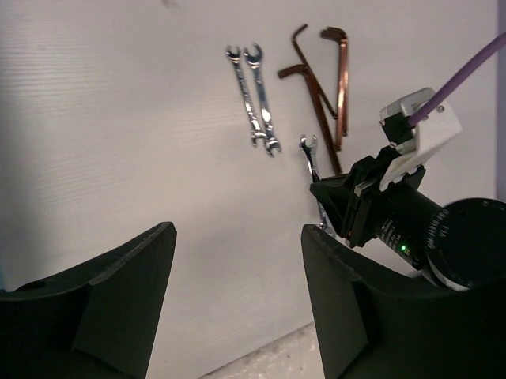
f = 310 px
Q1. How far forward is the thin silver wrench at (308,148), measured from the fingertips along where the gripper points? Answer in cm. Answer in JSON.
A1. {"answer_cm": 23.0}

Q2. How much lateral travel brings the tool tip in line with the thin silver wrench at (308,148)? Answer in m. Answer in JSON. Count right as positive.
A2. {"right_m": 0.083}

